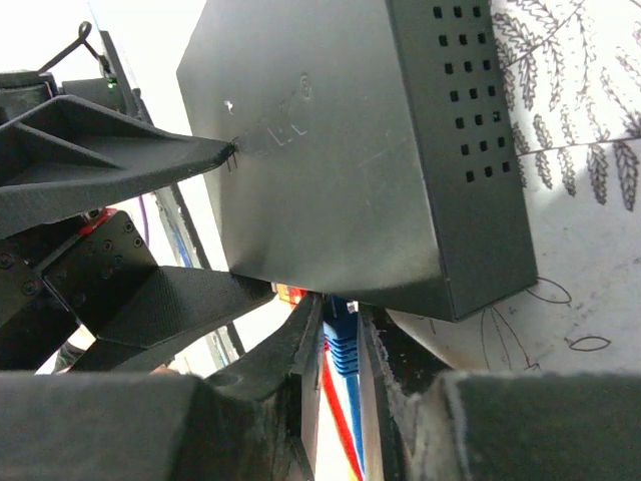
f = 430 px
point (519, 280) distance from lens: 3.3 inches.
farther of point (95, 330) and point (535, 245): Point (95, 330).
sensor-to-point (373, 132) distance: 3.3 inches.
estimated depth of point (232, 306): 7.8 inches.
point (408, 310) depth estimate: 3.6 inches.
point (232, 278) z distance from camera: 8.5 inches.
